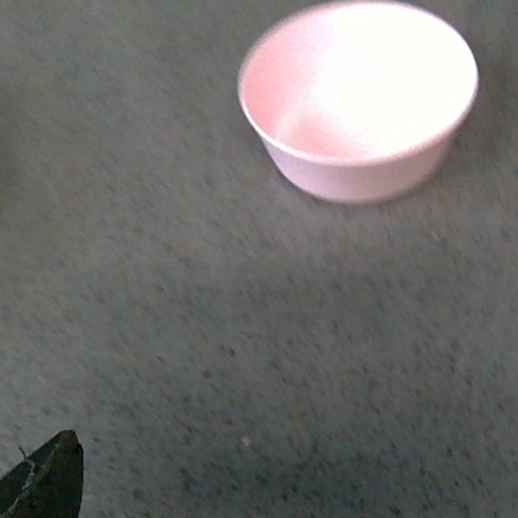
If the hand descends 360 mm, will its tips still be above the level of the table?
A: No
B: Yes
A

